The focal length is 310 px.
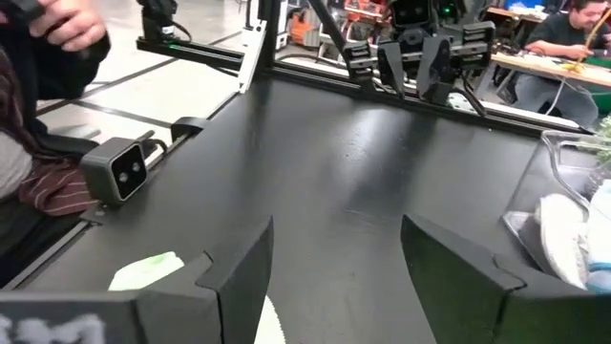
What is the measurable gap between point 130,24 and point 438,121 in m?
4.07

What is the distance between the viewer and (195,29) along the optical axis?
3.22m

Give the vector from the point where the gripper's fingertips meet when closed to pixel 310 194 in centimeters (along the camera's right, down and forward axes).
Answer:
(-0.5, 0.5, 23.3)

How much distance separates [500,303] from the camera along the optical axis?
0.06 meters

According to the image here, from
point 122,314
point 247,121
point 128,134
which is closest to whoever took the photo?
point 122,314

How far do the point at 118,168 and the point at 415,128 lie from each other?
1.468ft

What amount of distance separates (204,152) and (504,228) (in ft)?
1.18

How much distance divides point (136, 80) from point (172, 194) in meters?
2.69

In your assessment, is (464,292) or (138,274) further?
(138,274)

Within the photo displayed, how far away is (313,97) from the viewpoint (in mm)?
575

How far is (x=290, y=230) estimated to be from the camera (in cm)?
29.3

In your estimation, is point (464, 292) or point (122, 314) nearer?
point (122, 314)

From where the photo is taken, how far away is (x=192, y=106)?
231.9cm

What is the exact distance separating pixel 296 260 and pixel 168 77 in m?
2.87

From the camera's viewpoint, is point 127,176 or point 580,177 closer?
point 127,176

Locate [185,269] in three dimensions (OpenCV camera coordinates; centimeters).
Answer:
(-2.5, 2.0, 6.5)

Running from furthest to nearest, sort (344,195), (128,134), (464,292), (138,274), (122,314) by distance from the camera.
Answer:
(128,134) → (344,195) → (138,274) → (464,292) → (122,314)

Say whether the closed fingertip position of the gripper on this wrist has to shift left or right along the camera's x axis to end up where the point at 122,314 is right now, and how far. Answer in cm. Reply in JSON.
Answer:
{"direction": "left", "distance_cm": 3.1}

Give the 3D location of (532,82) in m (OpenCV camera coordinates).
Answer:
(1.759, -0.703, 2.370)

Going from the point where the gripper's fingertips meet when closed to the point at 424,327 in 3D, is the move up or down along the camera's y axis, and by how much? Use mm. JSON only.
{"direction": "down", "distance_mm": 98}

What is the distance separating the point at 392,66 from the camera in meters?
0.39

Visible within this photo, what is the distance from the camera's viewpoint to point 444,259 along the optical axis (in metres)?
0.08

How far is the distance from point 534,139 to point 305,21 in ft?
8.55

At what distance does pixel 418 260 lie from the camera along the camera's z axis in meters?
0.09

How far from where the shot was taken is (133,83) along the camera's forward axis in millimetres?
2498

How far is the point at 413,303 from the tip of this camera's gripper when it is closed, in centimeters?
18.1

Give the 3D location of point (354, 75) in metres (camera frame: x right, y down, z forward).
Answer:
(0.073, -0.145, 0.459)
